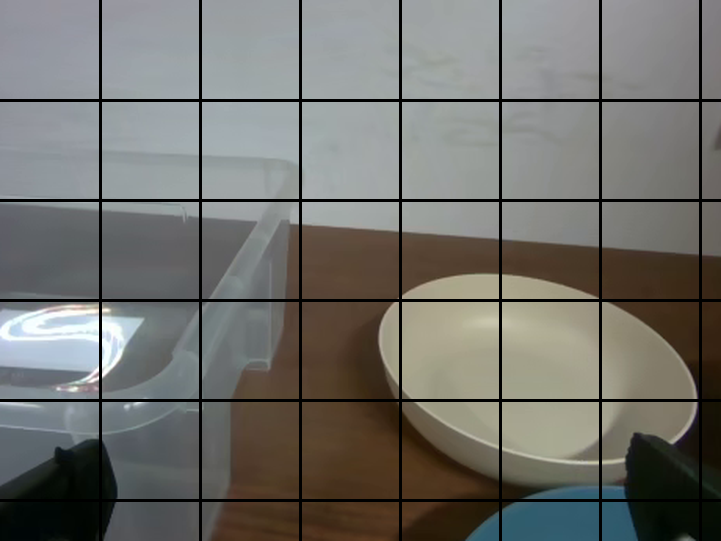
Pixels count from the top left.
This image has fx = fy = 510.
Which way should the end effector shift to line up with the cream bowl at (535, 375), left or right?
right
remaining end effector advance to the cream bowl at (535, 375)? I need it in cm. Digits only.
25
